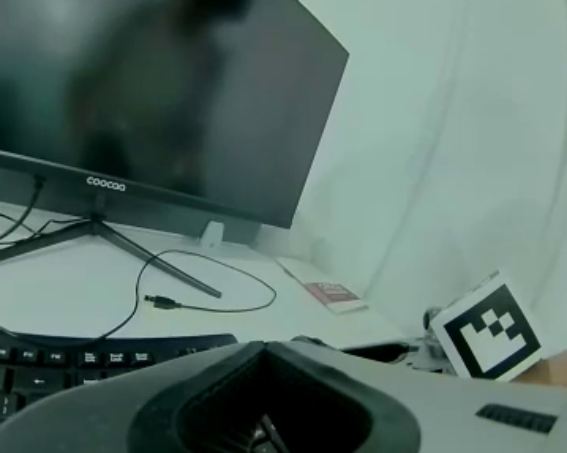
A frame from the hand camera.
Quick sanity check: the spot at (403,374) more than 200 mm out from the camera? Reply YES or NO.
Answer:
NO.
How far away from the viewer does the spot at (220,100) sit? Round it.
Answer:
28 cm from the camera.
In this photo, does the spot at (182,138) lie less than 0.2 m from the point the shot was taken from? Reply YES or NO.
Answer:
NO.
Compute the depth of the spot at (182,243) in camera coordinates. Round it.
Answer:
That's 43 cm.
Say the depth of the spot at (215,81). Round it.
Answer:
I'd estimate 27 cm.
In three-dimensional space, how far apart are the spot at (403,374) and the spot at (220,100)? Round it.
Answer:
Best guess: 32 cm.
